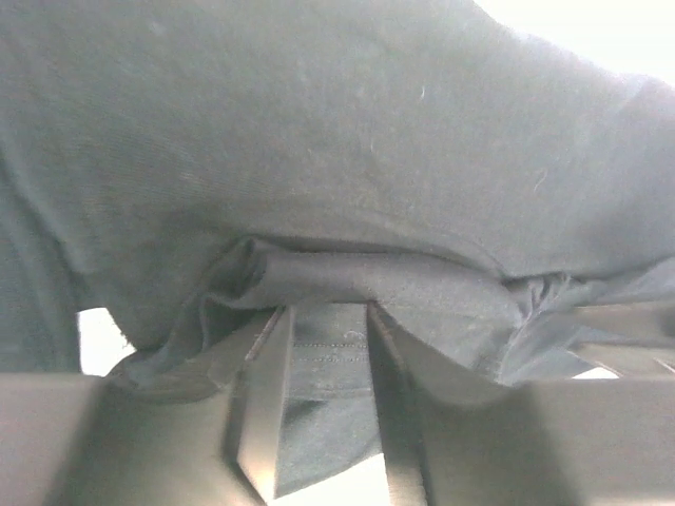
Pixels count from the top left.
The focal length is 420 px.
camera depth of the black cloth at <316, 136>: 0.14 m
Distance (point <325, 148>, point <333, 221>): 0.03 m
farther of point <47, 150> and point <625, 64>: point <625, 64>
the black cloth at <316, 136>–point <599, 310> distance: 0.20 m
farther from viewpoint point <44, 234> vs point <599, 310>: point <599, 310>
